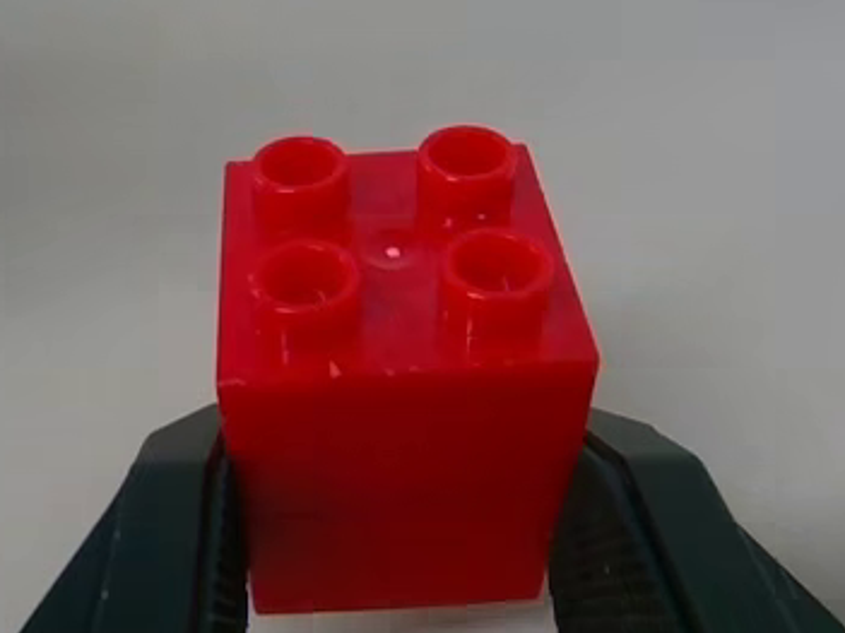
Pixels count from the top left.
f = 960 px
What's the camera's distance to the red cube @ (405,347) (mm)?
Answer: In camera coordinates, the red cube @ (405,347) has a depth of 77mm.
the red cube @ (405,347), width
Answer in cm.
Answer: The red cube @ (405,347) is roughly 3.0cm across.
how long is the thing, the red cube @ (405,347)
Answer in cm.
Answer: Measured along its longest side, the red cube @ (405,347) is about 4.5cm.
